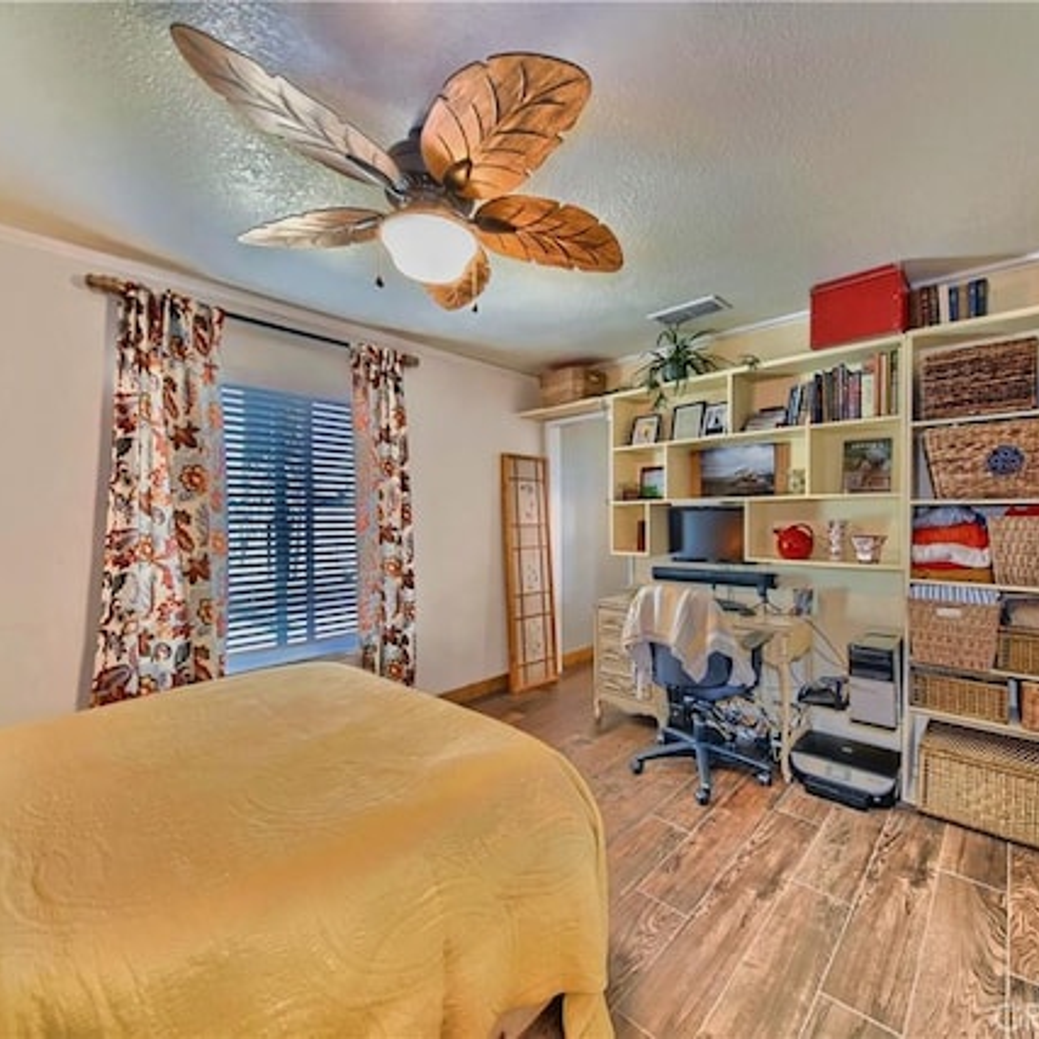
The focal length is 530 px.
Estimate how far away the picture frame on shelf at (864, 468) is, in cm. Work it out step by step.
Edge pixels: (867, 438), (867, 493)
Physical size ≈ 27.9 cm
Size in pixels = 493 - 438 = 55 px
Depth = focal length * physical size / size in pixels = 530 * 27.9 / 55 = 268.9 cm
